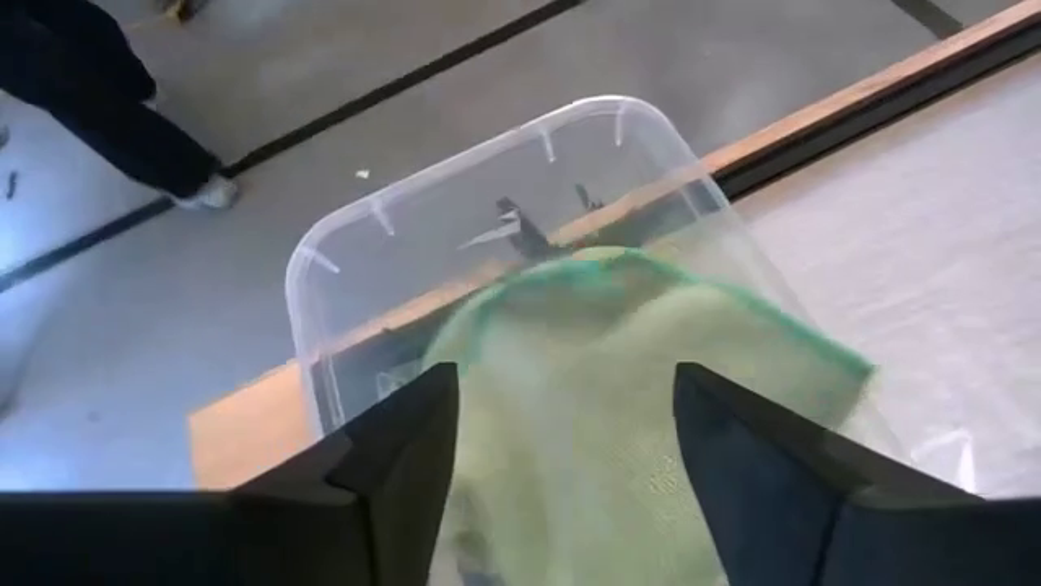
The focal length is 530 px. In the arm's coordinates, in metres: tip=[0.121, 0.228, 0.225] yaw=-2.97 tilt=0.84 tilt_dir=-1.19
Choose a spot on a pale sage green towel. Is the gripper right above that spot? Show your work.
Pale sage green towel: at (618, 391)
Where the gripper would land: (634, 502)
Offset right in the picture ≈ 0.005 m, after correcting for the viewing angle (in raw pixels, the point is left of the landing spot)
Offset up in the picture ≈ 0.023 m
Picture right, in the arm's axes = (cos(yaw), sin(yaw)) = (cos(-2.97), sin(-2.97)) = (-0.985, -0.171)
Picture up, in the arm's axes = (-sin(yaw), cos(yaw)) = (0.171, -0.985)
Move = offset right × picture right + offset up × picture up = 0.005 × (-0.985, -0.171) + 0.023 × (0.171, -0.985) = (-0.001, -0.024) m
Goal = tip + move = (0.121, 0.228) + (-0.001, -0.024) = (0.120, 0.204) m
Distance to move = √((-0.001)² + (-0.024)²) = 0.024 m
Lined up (within 0.02 m)? 0.024 ≥ 0.02, so no
